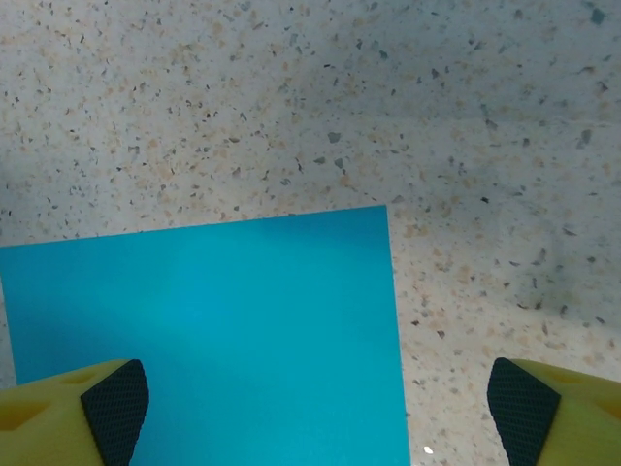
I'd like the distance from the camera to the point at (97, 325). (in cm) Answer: 16.9 centimetres
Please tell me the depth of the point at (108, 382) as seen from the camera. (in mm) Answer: 77 millimetres
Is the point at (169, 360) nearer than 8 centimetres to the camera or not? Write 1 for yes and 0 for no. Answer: 0
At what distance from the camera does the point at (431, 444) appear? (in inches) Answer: 4.9 inches
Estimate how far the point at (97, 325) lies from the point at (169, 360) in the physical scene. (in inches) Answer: 1.6 inches
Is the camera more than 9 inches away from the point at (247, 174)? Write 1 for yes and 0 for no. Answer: 0
